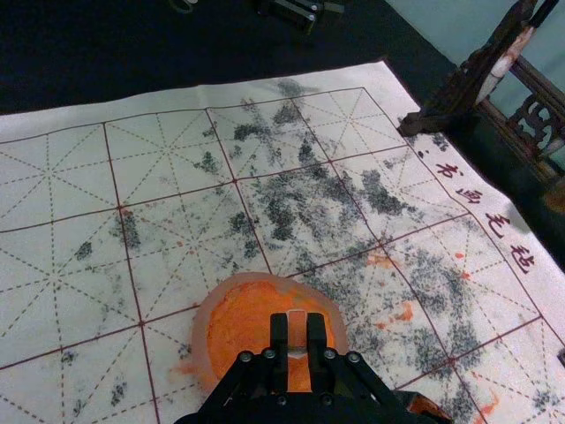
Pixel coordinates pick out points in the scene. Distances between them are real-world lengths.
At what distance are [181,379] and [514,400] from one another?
0.228 meters

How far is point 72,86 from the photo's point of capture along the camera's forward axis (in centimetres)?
35.2

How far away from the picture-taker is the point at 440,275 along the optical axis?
0.929 ft

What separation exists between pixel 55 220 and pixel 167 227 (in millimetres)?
85

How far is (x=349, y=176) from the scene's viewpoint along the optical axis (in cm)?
33.7

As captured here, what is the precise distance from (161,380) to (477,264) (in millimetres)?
261

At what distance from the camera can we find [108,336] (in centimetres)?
22.8

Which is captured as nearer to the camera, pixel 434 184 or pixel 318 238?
pixel 318 238

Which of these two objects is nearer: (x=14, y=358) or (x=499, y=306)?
(x=14, y=358)

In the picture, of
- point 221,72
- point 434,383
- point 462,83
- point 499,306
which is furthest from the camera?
point 221,72

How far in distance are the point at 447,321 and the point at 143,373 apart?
21.9 centimetres

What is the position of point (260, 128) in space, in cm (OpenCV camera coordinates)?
(-2.0, -8.6, 35.7)

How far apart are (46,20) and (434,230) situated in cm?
48.8

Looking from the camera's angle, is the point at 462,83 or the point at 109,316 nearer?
the point at 109,316

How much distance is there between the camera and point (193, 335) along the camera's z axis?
0.737 feet

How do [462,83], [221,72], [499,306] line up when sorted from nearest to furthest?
[499,306], [462,83], [221,72]

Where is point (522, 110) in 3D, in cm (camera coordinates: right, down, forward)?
(21.4, -8.9, 30.4)

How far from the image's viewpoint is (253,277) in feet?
0.805

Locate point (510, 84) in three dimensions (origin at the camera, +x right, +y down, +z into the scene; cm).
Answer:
(26.7, -14.8, 39.9)

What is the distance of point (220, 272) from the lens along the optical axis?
0.867ft

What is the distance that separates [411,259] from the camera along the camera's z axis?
0.950 ft

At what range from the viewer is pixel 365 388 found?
0.118 metres

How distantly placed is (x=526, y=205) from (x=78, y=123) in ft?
1.451
